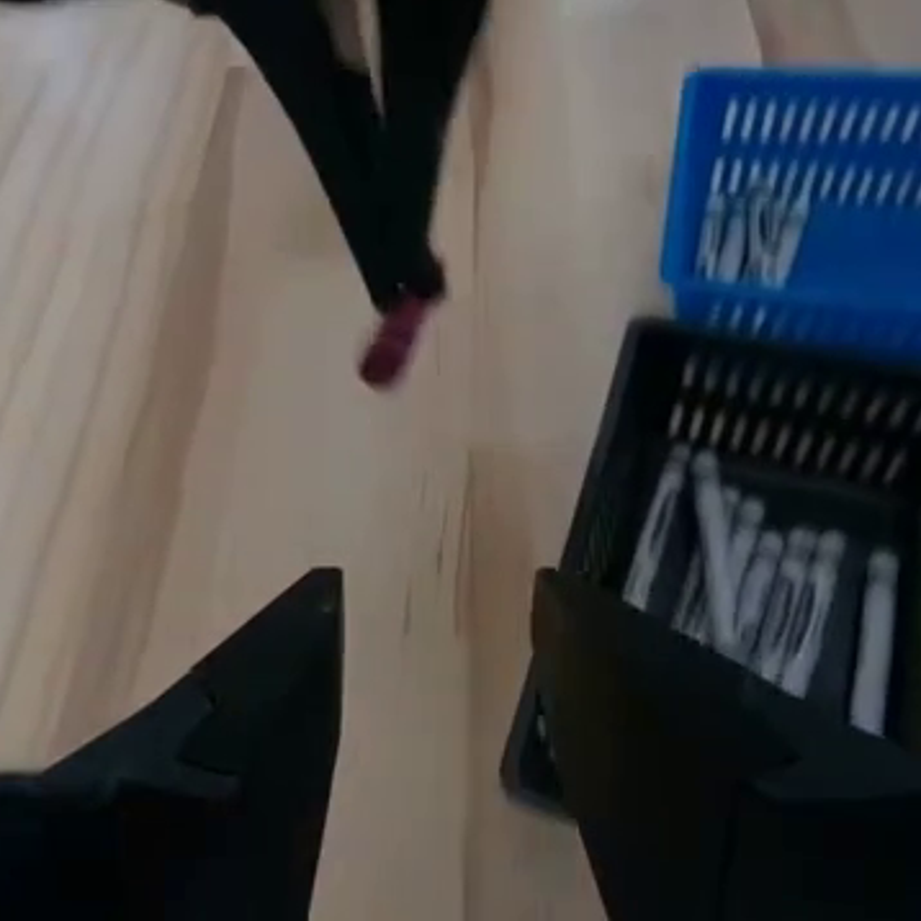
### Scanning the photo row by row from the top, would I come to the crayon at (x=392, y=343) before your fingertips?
Yes.

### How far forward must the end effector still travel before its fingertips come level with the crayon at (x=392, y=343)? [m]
Roughly 0.065 meters.

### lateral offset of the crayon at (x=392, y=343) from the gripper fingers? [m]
Estimate: 0.007 meters to the left.

